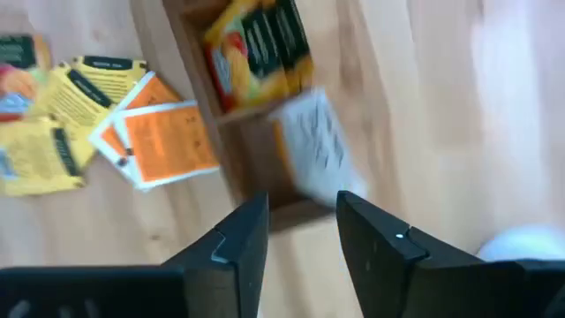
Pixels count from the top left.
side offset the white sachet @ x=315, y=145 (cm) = 1 right
